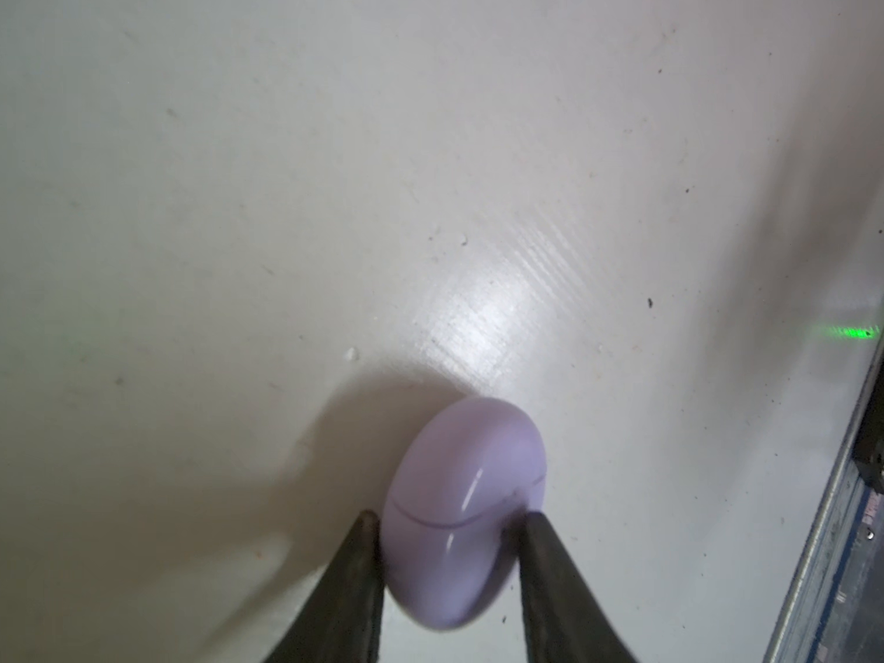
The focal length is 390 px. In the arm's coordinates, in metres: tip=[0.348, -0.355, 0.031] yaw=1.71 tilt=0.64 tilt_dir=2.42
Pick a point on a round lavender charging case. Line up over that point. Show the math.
Round lavender charging case: pixel (468, 481)
Where the gripper would land: (451, 537)
Offset right in the picture ≈ -0.002 m
Offset up in the picture ≈ 0.017 m
Picture right, in the arm's axes = (cos(yaw), sin(yaw)) = (cos(1.71), sin(1.71)) = (-0.139, 0.990)
Picture up, in the arm's axes = (-sin(yaw), cos(yaw)) = (-0.990, -0.139)
Move = offset right · picture right + offset up · picture up = -0.002 · (-0.139, 0.990) + 0.017 · (-0.990, -0.139) = (-0.017, -0.004) m
New position = tip + move = (0.348, -0.355) + (-0.017, -0.004) = (0.331, -0.359) m
Length of the move = √((-0.017)² + (-0.004)²) = 0.017 m
Lined up before moving (within 0.02 m)? 0.017 < 0.02, so yes
